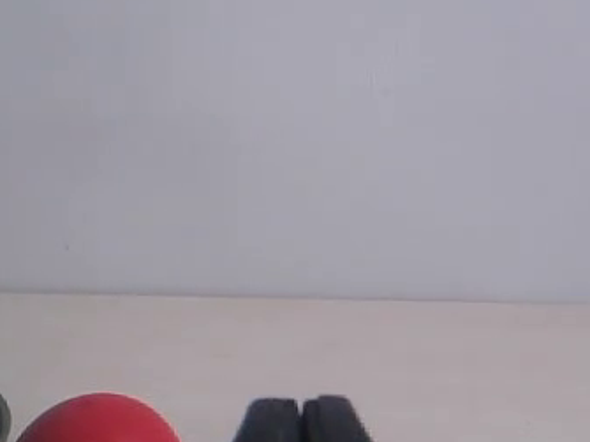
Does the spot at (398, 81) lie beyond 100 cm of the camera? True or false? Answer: false
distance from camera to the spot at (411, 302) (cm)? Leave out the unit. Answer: 71.4
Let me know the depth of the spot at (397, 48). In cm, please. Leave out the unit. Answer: 64.5
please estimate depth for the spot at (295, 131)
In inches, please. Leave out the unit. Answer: 26.9
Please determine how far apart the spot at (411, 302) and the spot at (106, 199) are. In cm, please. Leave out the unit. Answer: 27.0
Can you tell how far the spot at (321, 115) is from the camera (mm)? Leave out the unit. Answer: 674
